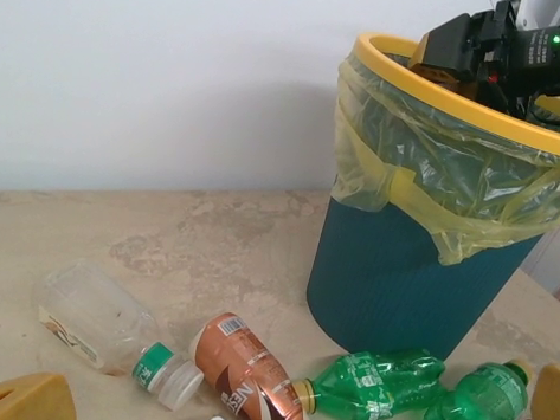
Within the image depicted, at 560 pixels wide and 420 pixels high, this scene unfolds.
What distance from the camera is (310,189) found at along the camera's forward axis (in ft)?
2.78

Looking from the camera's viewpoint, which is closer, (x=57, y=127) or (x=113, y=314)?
(x=113, y=314)

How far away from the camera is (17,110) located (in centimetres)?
59.4

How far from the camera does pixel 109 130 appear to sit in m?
0.65

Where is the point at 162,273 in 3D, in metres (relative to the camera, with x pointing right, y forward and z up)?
(-0.138, 0.550, -0.076)

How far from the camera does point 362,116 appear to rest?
0.41m

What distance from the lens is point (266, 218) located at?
720mm

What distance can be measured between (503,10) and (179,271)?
43.5 cm

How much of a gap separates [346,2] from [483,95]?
0.35m

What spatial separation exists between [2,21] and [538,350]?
0.78m

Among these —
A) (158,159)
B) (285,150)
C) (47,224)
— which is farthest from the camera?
(285,150)

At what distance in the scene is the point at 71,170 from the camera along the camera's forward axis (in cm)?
66.4

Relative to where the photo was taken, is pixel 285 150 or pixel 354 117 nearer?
pixel 354 117

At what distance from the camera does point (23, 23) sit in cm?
54.6

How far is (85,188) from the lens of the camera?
0.69m

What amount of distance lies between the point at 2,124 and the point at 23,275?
8.67 inches

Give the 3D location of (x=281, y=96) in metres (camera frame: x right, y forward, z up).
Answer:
(0.003, 0.733, 0.179)

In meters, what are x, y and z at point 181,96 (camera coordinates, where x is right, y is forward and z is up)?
(-0.140, 0.668, 0.162)

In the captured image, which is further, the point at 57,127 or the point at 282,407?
the point at 57,127

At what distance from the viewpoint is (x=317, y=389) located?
1.402 ft

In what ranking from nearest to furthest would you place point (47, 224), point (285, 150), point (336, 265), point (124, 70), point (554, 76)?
1. point (554, 76)
2. point (336, 265)
3. point (47, 224)
4. point (124, 70)
5. point (285, 150)

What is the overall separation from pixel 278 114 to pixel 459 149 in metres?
0.43

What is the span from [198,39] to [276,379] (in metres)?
0.46
